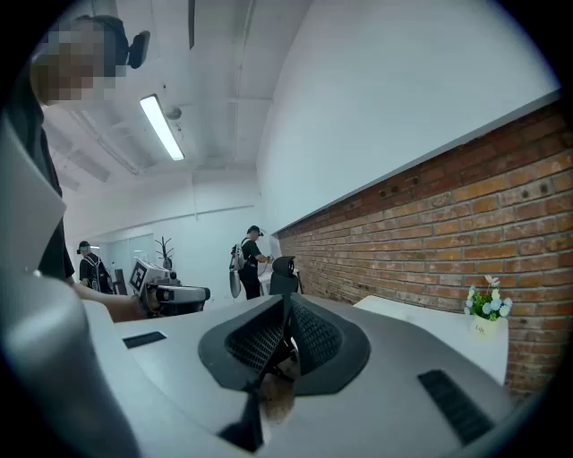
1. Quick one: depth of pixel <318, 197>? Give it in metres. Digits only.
1.019
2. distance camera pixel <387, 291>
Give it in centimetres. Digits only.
69.4
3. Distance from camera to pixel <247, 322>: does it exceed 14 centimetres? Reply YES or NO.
NO
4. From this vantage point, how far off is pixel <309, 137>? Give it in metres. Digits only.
0.956
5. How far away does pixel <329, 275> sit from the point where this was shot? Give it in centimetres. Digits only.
127.3
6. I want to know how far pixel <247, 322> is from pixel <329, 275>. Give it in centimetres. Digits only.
135.1
